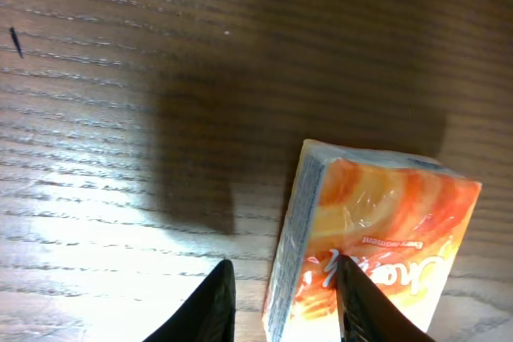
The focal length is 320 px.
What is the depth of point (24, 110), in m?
0.085
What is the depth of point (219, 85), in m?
0.095
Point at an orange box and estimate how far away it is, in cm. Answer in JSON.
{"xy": [381, 204], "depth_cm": 9.5}
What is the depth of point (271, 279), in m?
0.117
